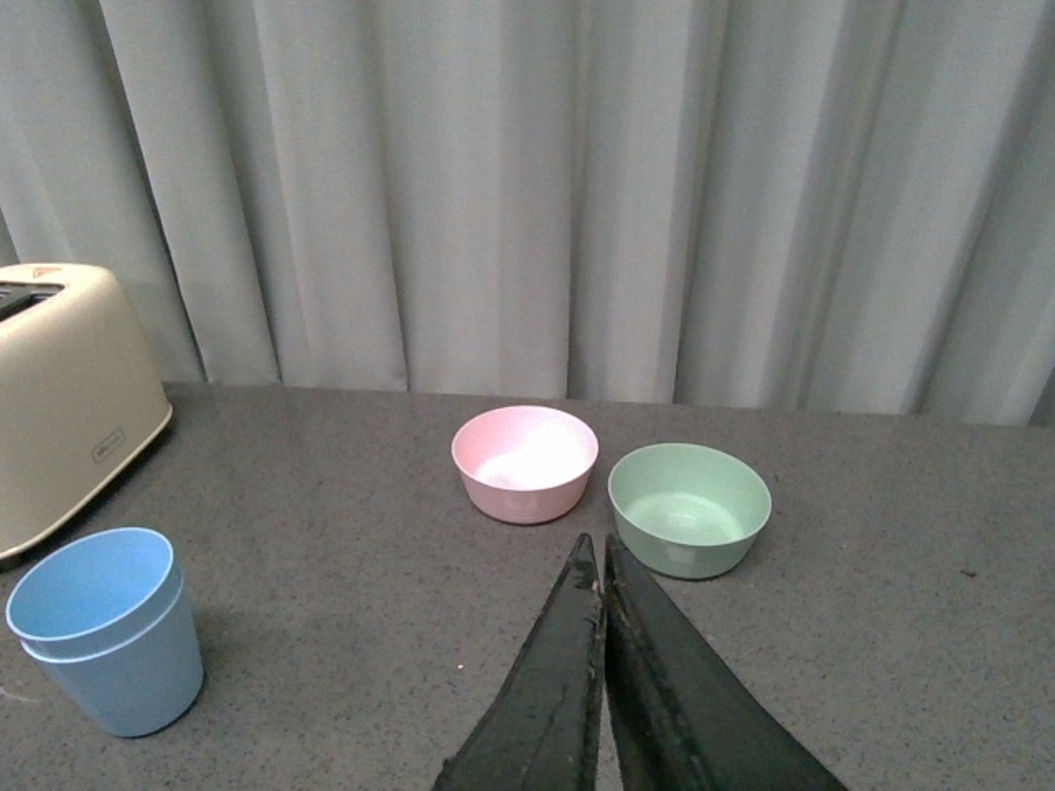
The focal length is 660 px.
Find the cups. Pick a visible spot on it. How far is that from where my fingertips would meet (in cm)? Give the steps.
Where the fingertips would meet: at (580, 550), depth ≈ 10.0 cm
Cups: at (109, 650), depth ≈ 32.1 cm
Ahead = object depth − fingertip depth = 32.1 − 10.0 = 22.1 cm
Right of the fingertips ≈ -21.5 cm
Down from the fingertips ≈ 9.9 cm
Distance = √(ahead² + right² + down²) = √(22.1² + (-21.5)² + 9.9²) = 32.4 cm
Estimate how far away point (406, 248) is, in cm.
63.7
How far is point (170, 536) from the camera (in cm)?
51.6
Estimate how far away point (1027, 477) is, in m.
0.57
